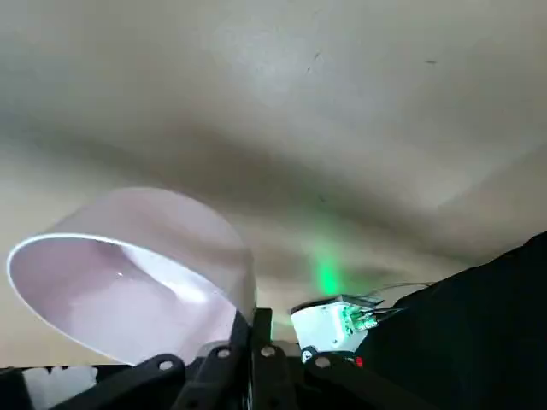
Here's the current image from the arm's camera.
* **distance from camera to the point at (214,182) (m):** 0.381
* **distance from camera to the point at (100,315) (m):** 0.198
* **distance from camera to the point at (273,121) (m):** 0.318
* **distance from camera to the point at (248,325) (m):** 0.132
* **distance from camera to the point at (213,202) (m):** 0.412
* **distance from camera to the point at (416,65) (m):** 0.285
